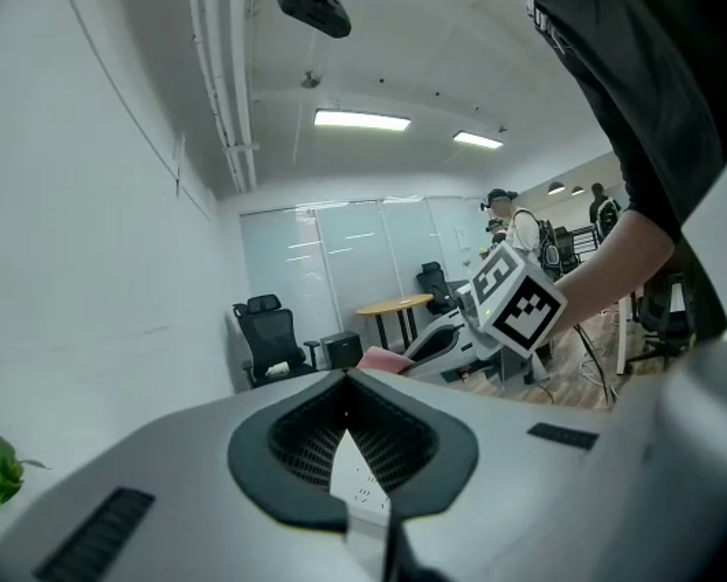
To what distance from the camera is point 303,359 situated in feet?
6.676

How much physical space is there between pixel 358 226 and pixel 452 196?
2433mm

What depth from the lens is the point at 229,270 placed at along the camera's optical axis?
8.047 feet

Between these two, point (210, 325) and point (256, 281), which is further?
point (256, 281)

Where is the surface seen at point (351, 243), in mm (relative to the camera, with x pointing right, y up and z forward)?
(-188, 756, 3179)

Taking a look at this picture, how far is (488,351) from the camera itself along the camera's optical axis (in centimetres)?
18.1

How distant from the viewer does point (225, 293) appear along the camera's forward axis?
7.240 ft

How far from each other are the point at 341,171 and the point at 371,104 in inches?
46.55

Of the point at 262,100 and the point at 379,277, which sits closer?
the point at 262,100

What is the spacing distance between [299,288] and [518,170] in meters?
5.559

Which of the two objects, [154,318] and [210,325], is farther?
[210,325]

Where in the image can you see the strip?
(358, 481)

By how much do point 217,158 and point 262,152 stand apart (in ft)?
2.345

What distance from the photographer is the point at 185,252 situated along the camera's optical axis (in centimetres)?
123.8

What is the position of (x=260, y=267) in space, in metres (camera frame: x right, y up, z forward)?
(-1.439, 0.314, 2.663)

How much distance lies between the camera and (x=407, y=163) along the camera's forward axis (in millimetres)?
3666

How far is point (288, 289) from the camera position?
2.801 metres

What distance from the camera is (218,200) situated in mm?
2397
